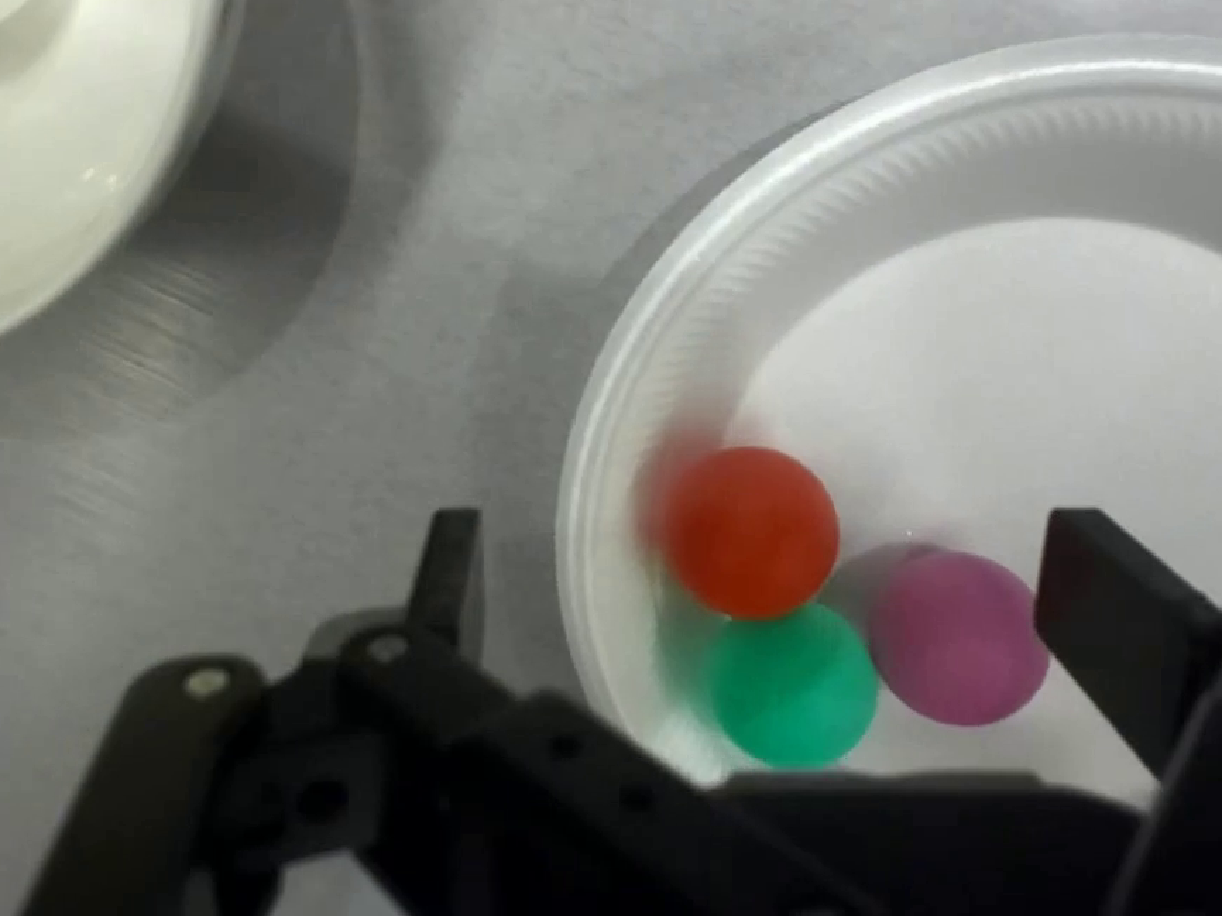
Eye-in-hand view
Planning a pinch grasp: is the red ball at (754, 534) narrower than the 20 millimeters finger gap? no
distance from the bowl at (2, 237) to the green ball at (793, 686)? Use mm. 203
How far is the bowl at (2, 237) from where the picture was taken? Use mm. 232
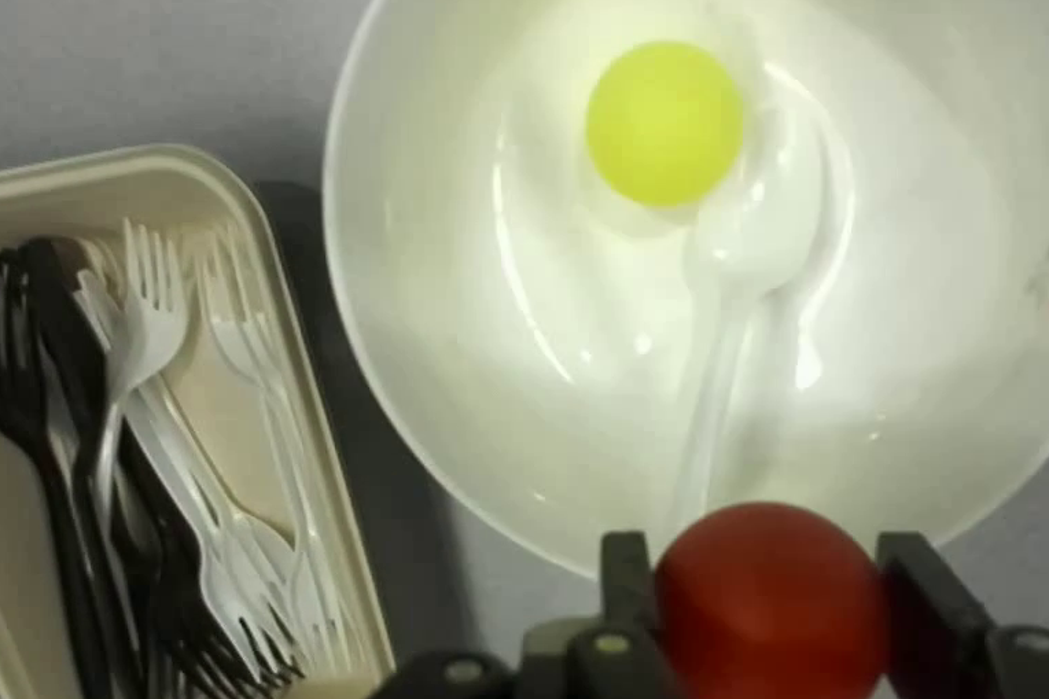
Planning a pinch grasp: is the yellow-green ball at (665, 121) narrower than the 50 millimeters finger gap? yes
distance from the yellow-green ball at (665, 121) to the white bowl at (964, 381)? Use mm. 99
How far is the white bowl at (964, 381) from where the picture was taken? Use mm. 253
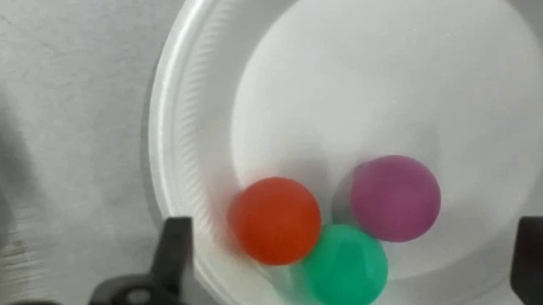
Planning a pinch grasp: is the purple ball at (395, 199) narrower than the 20 millimeters finger gap? no
distance from the green ball at (344, 267) to the purple ball at (395, 199)? Use mm. 37
How far is the green ball at (344, 267) from where the picture was taken? Use mm. 256
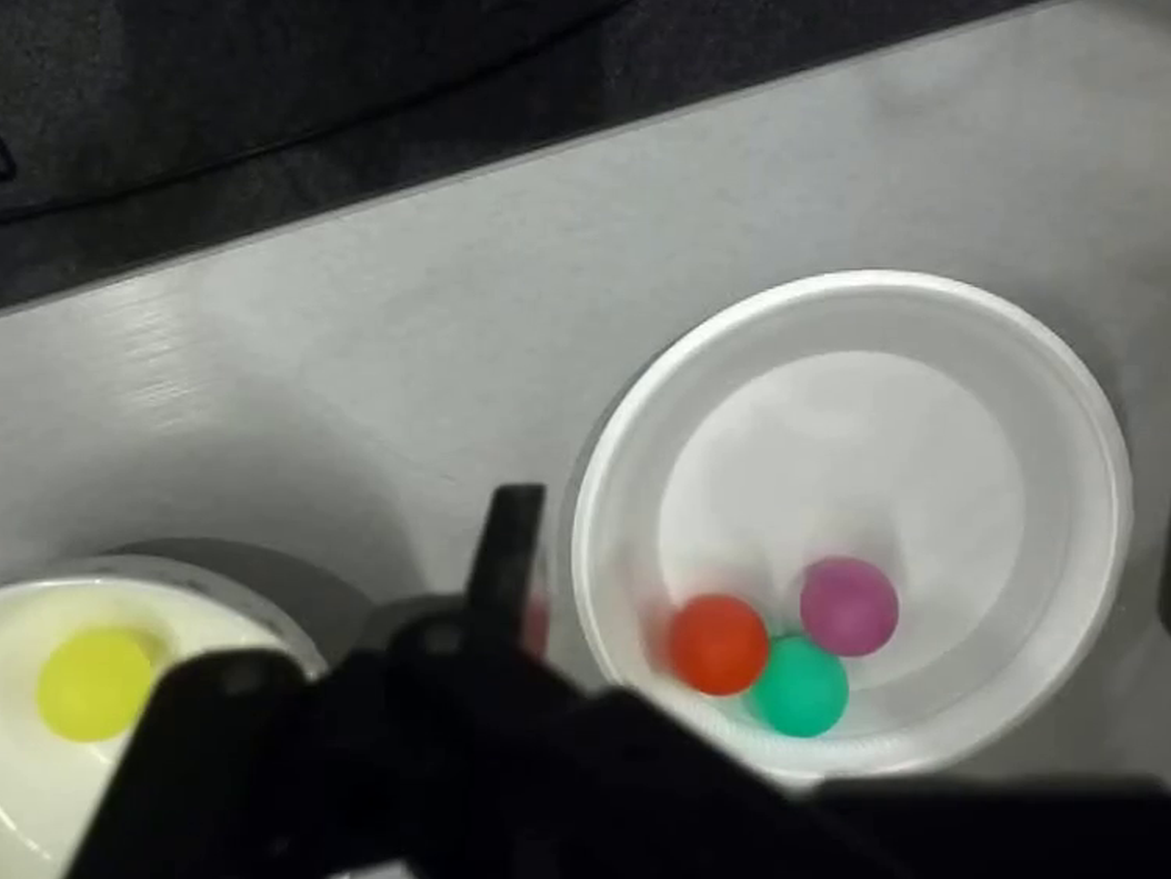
Planning a pinch grasp: is the green ball at (801, 686) narrower than the 10 millimeters finger gap? no
distance from the plate at (843, 436) to the red ball at (718, 642)? Use mm. 96
How far is the green ball at (801, 686) from where the picture was taken? Use mm. 451
